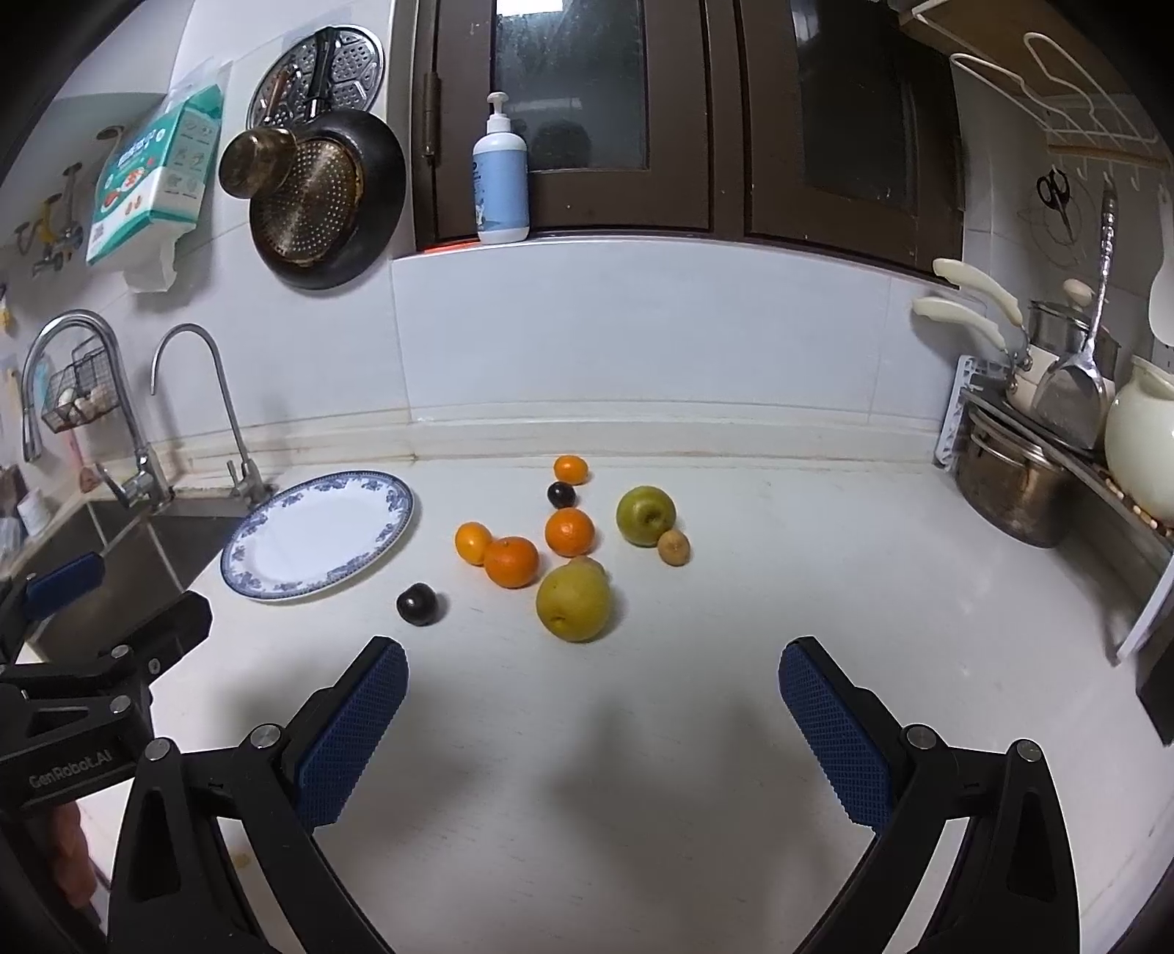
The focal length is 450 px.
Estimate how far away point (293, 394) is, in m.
0.502
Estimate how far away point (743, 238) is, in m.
0.456
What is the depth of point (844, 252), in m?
0.448
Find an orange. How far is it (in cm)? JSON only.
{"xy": [511, 558], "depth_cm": 32.4}
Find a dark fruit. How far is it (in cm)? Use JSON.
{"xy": [417, 604], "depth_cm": 29.2}
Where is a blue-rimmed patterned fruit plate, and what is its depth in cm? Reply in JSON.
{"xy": [332, 525], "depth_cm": 40.5}
